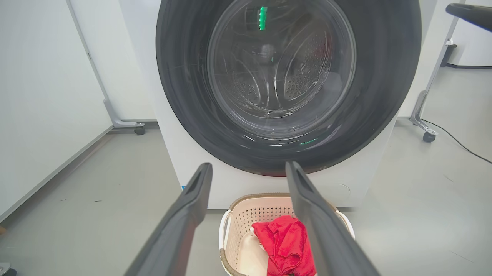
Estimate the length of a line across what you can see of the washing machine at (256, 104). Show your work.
True size ≈ 48.4 cm
Edges: (153, 104), (401, 104)
Size in pixels = 401 − 153 = 248 px
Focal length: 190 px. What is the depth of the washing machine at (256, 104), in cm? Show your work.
Distance = focal length × true size ÷ size in pixels = 190 × 48.4 ÷ 248 = 37.1 cm
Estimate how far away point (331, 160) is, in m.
0.403
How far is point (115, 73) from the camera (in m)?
0.936
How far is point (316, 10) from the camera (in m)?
0.302
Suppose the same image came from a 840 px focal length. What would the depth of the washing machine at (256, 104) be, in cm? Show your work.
Distance = focal length × true size ÷ size in pixels = 840 × 48.4 ÷ 248 = 163.9 cm
